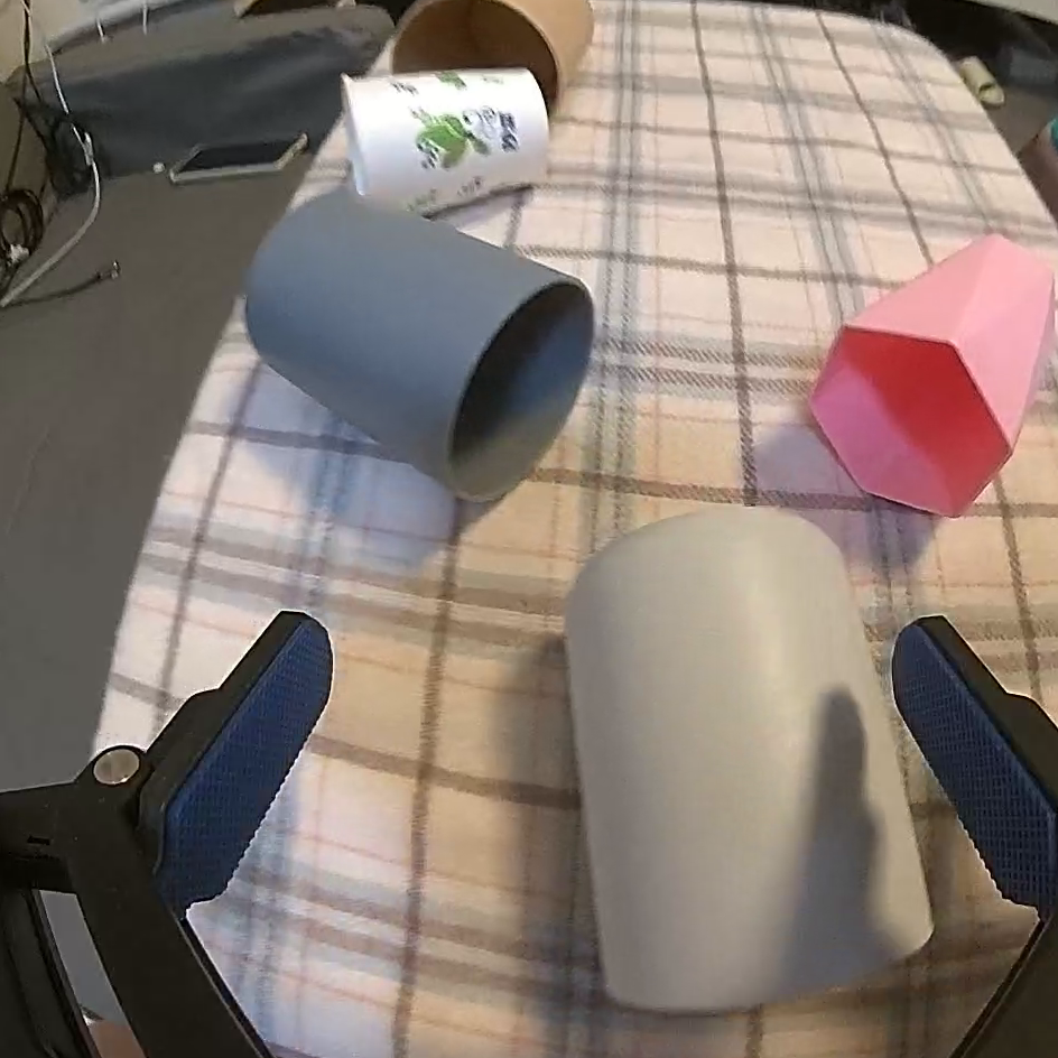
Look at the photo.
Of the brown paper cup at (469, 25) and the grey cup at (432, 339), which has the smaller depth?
The grey cup is in front.
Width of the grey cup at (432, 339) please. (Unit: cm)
Something like 6.4cm.
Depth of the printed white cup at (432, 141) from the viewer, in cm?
Maybe 25.0cm.
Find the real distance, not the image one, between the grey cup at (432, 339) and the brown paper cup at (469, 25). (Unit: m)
0.225m or so.
